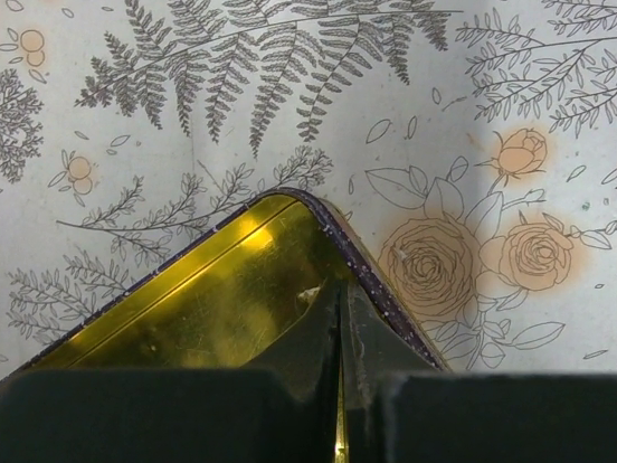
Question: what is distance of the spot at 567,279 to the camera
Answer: 17.6 cm

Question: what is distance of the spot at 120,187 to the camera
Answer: 21.1 cm

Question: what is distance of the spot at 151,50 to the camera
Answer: 20.8 cm

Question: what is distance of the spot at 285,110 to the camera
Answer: 19.7 cm

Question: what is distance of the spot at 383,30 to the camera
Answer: 18.9 cm

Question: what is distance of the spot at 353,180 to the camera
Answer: 19.2 cm

